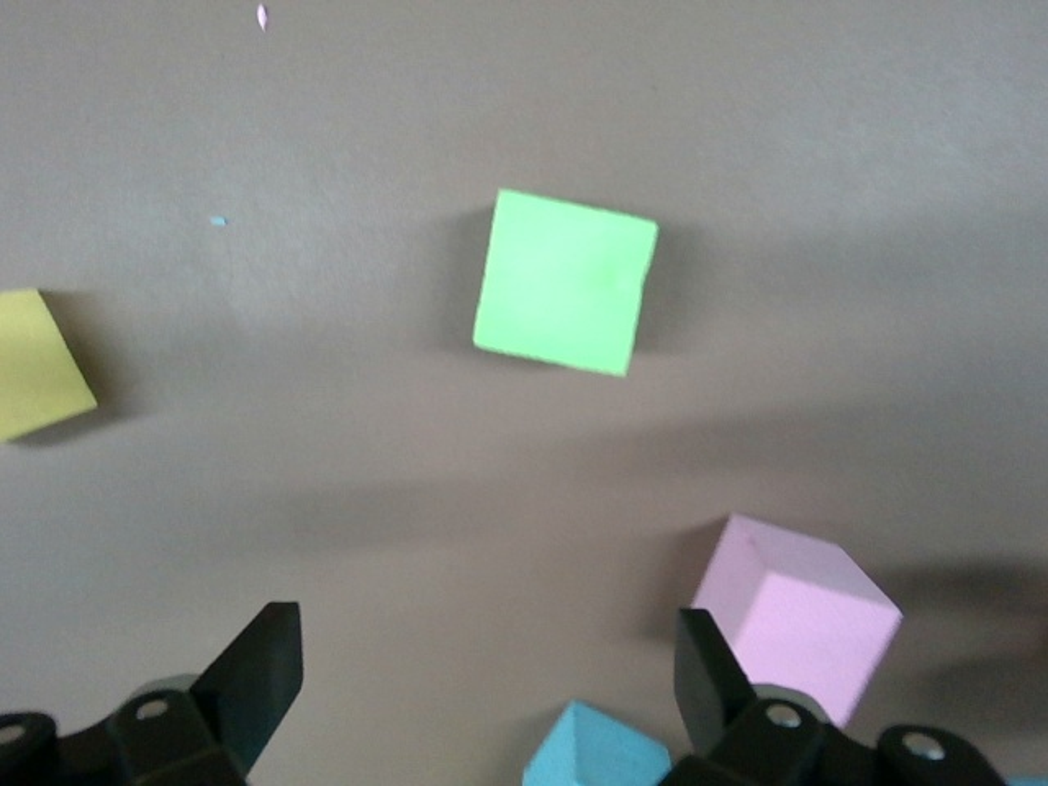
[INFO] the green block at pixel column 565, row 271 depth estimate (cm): 23.9
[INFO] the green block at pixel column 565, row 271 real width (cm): 5.9
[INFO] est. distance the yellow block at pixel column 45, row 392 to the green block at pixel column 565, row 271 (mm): 254
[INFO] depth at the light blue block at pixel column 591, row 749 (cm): 32.4
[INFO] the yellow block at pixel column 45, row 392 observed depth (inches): 11.7
